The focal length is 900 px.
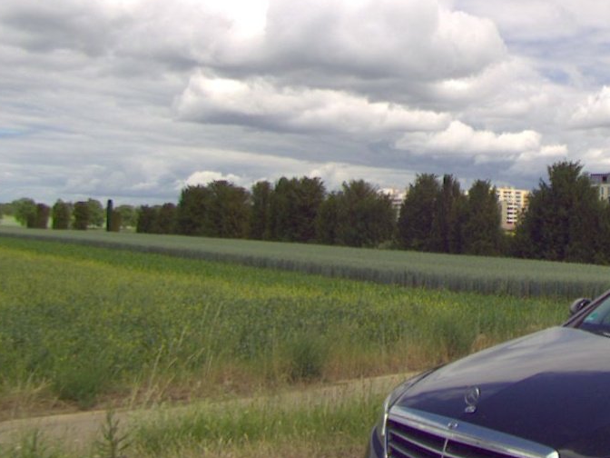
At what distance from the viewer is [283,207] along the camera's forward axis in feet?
245

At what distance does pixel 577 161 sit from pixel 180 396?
124ft

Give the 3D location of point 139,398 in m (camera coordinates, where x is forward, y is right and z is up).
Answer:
(12.19, -2.09, -2.11)

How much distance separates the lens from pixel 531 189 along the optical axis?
161 ft

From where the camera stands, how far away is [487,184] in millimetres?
52886

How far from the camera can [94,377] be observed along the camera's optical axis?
12119mm

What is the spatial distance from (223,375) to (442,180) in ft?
147

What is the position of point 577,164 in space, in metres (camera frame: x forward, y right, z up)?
(46.50, 14.55, 3.33)

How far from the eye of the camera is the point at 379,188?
216 feet

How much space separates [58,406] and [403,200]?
48.7 m

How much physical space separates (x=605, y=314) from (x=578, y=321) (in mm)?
175

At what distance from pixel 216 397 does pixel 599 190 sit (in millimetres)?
36965

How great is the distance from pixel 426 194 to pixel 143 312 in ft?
139

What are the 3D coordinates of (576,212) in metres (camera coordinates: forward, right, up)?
(44.93, 14.03, 0.83)

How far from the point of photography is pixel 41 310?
1802 cm

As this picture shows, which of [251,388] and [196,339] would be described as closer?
[251,388]

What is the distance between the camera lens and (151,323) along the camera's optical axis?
47.7ft

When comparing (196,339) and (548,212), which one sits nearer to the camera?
(196,339)

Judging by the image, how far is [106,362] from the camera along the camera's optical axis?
12298mm

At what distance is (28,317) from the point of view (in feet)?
52.3

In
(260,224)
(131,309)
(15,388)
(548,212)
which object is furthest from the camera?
(260,224)

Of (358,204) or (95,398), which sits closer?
(95,398)

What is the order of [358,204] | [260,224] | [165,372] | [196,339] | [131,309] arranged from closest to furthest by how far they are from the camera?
[165,372] < [196,339] < [131,309] < [358,204] < [260,224]
